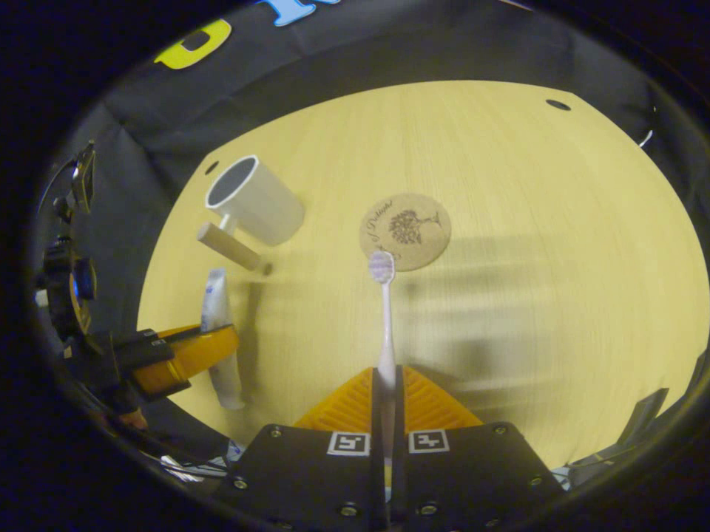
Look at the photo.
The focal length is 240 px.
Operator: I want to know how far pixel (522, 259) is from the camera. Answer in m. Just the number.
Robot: 0.159
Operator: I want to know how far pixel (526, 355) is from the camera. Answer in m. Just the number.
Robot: 0.130
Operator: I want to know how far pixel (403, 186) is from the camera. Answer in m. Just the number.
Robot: 0.232
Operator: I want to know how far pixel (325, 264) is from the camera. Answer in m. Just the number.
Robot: 0.225
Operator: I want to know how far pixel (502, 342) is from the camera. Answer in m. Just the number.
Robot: 0.141
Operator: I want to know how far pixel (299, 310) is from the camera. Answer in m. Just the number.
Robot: 0.214
